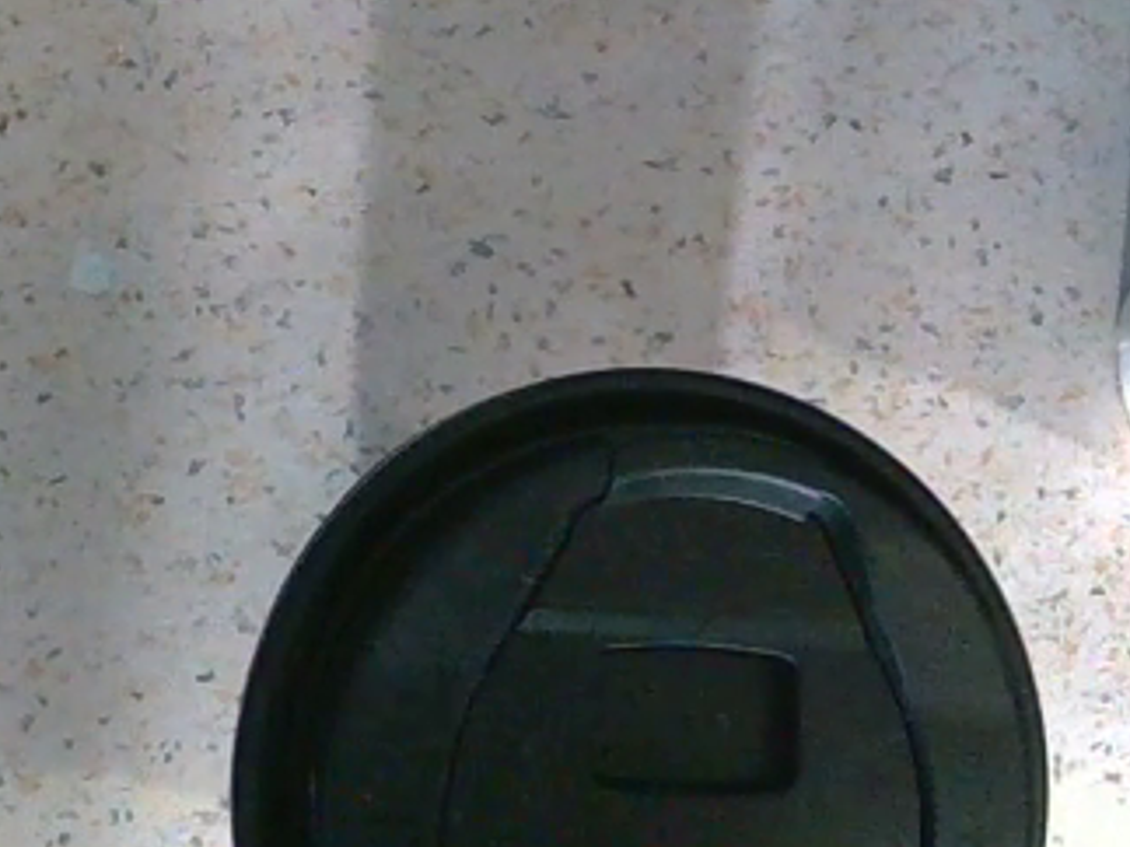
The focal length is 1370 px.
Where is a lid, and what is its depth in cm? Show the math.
Position in the image: (641, 789)
Edges: (236, 796), (1044, 796)
Apparent size = 1044 − 236 = 808 px
Physical size ≈ 8.2 cm
Depth = focal length × physical size ÷ apparent size = 1370 × 8.2 ÷ 808 = 13.9 cm
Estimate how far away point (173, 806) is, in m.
0.24
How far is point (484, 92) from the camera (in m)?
0.27
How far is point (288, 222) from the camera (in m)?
0.26
